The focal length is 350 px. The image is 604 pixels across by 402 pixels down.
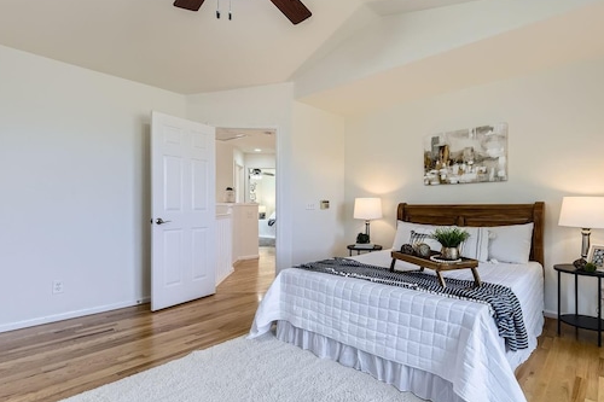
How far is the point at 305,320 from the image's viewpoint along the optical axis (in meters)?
2.65

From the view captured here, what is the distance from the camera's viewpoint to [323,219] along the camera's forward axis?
15.9 ft

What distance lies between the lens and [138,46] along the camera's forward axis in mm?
3527

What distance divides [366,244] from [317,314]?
2028 millimetres

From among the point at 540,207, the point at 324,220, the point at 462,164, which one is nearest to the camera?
the point at 540,207

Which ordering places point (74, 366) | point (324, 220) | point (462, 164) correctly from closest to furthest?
point (74, 366), point (462, 164), point (324, 220)

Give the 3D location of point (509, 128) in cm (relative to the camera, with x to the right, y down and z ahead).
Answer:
(217, -76, 350)

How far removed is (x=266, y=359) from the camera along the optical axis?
2549mm

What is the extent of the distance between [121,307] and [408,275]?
3.18 metres

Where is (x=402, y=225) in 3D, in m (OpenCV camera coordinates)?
(1.18, 0.28, 3.99)

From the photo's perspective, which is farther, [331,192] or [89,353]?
[331,192]

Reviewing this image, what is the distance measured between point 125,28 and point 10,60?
1.07m

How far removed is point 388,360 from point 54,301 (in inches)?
128

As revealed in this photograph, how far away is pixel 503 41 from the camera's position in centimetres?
273

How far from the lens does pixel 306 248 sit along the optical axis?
15.1 ft

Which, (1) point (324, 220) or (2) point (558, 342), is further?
(1) point (324, 220)

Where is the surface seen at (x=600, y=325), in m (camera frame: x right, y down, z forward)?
(2.39, 0.99, 2.60)

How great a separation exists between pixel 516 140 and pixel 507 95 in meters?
0.48

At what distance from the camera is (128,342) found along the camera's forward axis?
119 inches

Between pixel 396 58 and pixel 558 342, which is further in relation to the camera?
pixel 396 58

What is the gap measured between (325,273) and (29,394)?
6.38ft

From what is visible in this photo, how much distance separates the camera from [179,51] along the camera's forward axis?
3662 mm

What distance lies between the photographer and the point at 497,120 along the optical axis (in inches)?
141
